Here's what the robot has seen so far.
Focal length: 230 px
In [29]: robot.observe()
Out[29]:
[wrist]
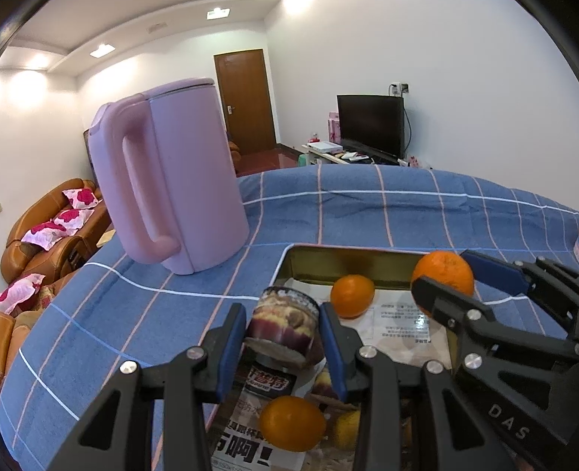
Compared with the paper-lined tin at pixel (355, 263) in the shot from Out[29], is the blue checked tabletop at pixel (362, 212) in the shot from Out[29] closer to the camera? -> Nope
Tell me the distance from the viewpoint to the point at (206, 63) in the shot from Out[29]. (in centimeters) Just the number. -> 290.7
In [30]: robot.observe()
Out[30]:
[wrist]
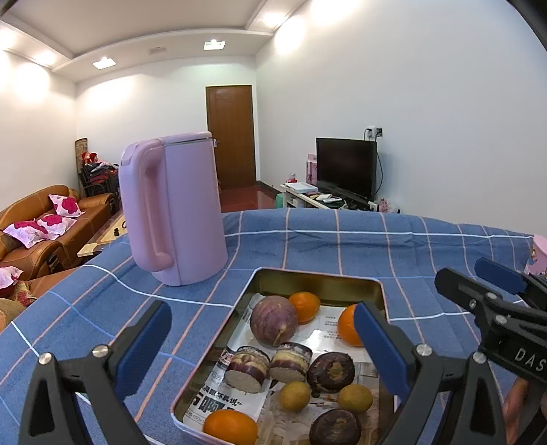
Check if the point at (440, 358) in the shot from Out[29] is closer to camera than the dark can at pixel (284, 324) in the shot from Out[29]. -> Nope
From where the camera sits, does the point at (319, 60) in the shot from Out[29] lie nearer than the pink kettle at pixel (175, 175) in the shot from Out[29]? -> Nope
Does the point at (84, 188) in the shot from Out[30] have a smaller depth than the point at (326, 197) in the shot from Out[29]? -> Nope
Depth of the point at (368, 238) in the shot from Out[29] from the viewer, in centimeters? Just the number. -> 27.0
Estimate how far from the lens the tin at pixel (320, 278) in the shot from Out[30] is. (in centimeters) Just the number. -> 25.0
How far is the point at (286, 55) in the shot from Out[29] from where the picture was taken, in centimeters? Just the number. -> 259.0
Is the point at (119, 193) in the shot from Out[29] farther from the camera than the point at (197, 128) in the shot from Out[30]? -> Nope
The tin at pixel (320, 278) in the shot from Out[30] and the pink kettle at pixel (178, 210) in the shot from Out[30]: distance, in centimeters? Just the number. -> 19.4
